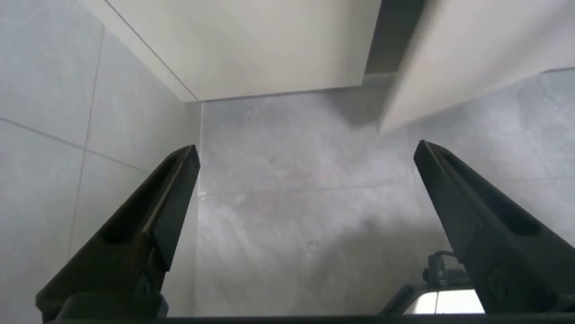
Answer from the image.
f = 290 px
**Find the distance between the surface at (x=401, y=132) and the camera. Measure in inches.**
It's 29.7 inches away.

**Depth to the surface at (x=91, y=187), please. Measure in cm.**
I'd say 41.4 centimetres.

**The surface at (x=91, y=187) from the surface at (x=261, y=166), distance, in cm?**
Estimated: 41.7 centimetres.

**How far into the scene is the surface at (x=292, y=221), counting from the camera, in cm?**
72.9 centimetres.

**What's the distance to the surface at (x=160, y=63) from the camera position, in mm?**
Roughly 554 millimetres.

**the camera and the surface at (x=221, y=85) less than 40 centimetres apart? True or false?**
false

